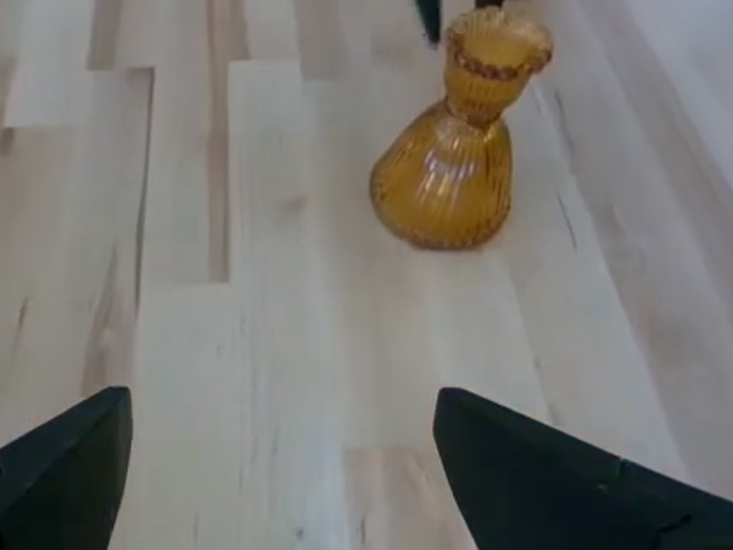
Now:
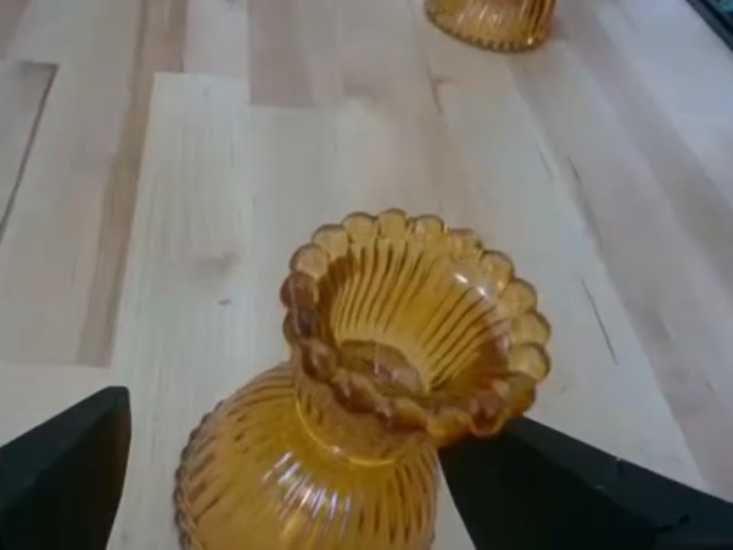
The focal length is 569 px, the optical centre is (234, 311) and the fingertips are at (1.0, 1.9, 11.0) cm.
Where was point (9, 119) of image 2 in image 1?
[129, 117]
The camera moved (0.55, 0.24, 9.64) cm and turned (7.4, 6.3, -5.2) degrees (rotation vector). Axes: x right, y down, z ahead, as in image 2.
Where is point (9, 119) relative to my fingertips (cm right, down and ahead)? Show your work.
Match in image 1: (129, 117)
Lens distortion: small
Without the rotation = (129, 117) rotated by (-7.4, -6.3, 5.2) degrees = (83, 181)
Disparity in x = 83 - 9 = 74 px
Pixels from centre = 83 - 234 = -151 px
Depth = (focal length * move right - pixels from centre * move ahead) / disparity = (569 * 0.55 - (-151) * 9.64) / 74 = (312.95 - (-1455.64)) / 74 = 1768.59 / 74 = 23.9 cm
Right of the camera = (x - centre x) * depth / focal length = (9 - 234) * 23.9 / 569 = -9.5 cm
Down from the camera = (y - centre y) * depth / focal length = (119 - 311) * 23.9 / 569 = -8.1 cm
From the fingertips = (right, down, depth) - fingertips = (-9.5, -8.1, 23.9) - (1.0, 1.9, 11.0) = (-10.5, -10.0, 12.9) cm
Between the fingers? no
